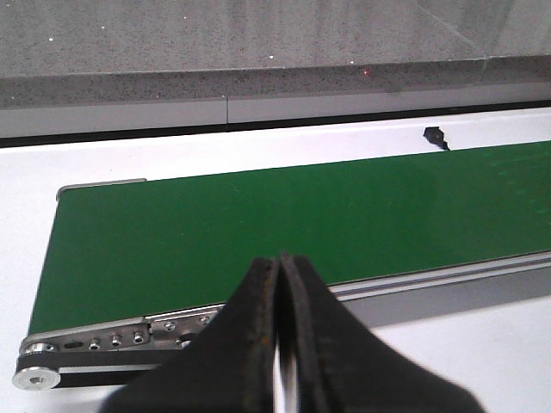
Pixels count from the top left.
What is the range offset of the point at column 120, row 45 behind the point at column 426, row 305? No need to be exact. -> Approximately 7 inches
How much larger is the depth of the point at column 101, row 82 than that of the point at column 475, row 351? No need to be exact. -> Approximately 6 inches
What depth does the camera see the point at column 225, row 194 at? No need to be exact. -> Approximately 16 inches
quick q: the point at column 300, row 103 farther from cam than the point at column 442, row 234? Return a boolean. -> True
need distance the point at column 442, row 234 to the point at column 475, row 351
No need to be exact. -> Approximately 4 inches
